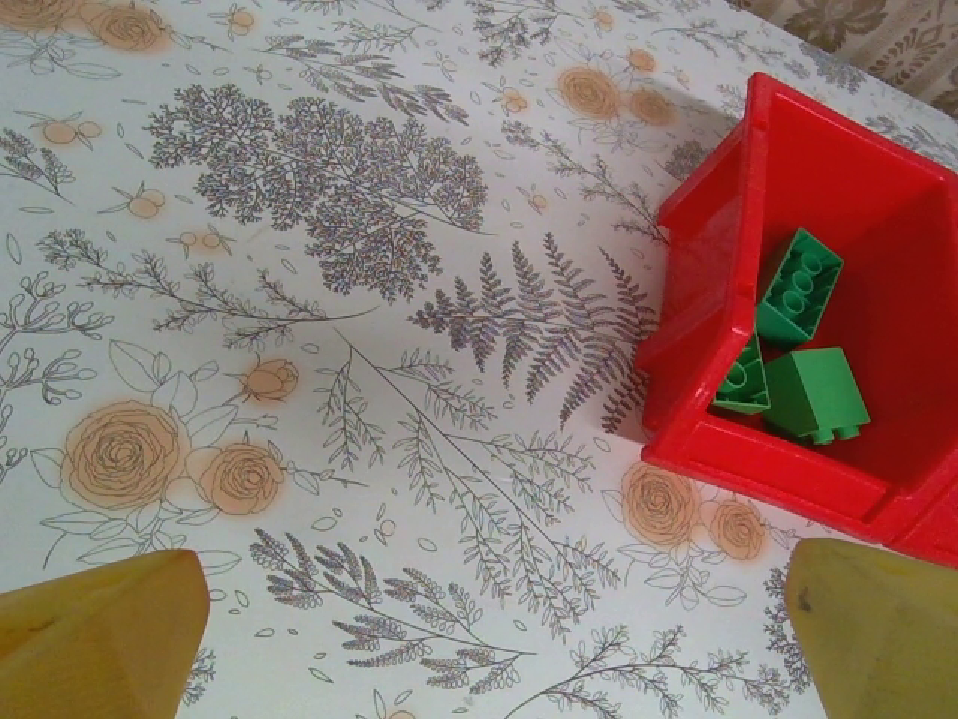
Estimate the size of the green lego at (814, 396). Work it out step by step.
Actual size ≈ 4.5 cm
Opposite edges: (811, 349), (818, 444)
Size in the image = √((818 − 811)² + (444 − 349)²) = 95 px
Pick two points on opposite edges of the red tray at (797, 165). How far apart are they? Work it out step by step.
Actual size ≈ 18.9 cm
Opposite edges: (797, 92), (797, 511)
Size in the image = 511 − 92 = 419 px
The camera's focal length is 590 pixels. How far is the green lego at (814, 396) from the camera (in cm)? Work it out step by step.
Distance from the camera = focal length × actual size / size in the image = 590 × 4.5 / 95 = 27.9 cm
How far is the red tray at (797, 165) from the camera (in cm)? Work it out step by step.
Distance from the camera = focal length × actual size / size in the image = 590 × 18.9 / 419 = 26.6 cm
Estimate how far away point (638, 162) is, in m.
0.337
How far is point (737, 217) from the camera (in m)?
0.232
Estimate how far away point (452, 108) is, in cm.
31.1
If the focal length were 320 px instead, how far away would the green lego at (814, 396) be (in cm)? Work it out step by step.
Distance from the camera = focal length × actual size / size in the image = 320 × 4.5 / 95 = 15.2 cm
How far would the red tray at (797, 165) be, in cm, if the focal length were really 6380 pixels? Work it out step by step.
Distance from the camera = focal length × actual size / size in the image = 6380 × 18.9 / 419 = 287.8 cm
